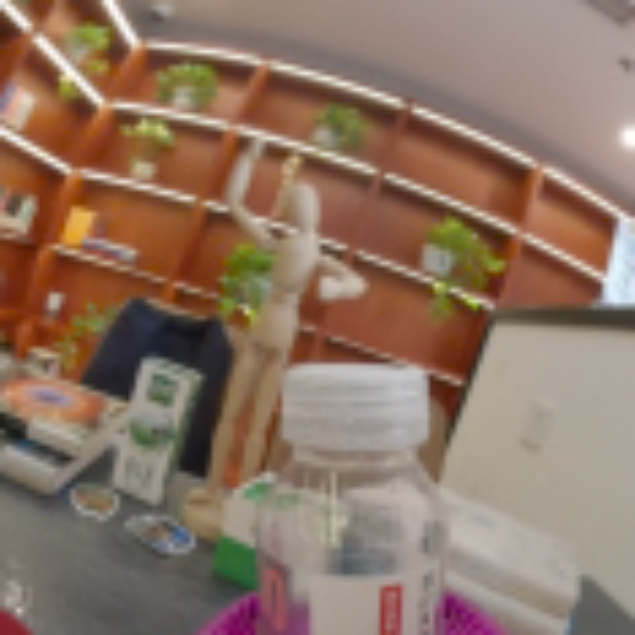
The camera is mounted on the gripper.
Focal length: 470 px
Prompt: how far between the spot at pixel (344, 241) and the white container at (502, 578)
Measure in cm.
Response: 232.7 cm.

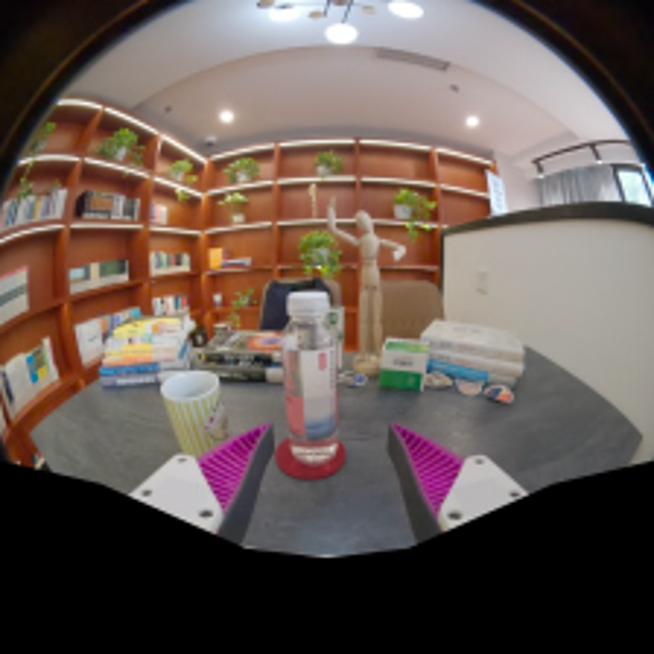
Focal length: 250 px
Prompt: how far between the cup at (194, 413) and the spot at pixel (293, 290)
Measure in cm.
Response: 96.8 cm.

